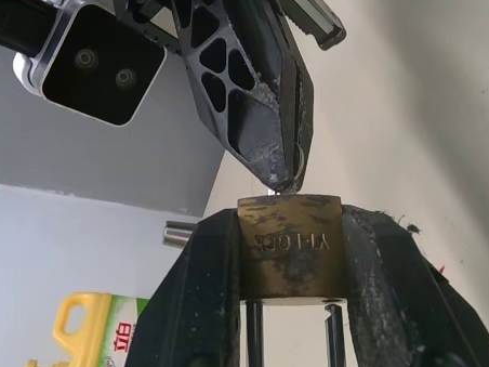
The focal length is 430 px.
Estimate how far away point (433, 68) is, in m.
0.204
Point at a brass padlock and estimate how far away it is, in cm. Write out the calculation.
Location: (293, 252)
Endpoints: (291, 195), (294, 300)
Apparent span = √((294 − 291)² + (300 − 195)²) = 105 px
Real span ≈ 2.4 cm
Depth = focal length × real span / apparent span = 430 × 2.4 / 105 = 9.8 cm
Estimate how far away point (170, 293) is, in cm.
7.1
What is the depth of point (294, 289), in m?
0.091
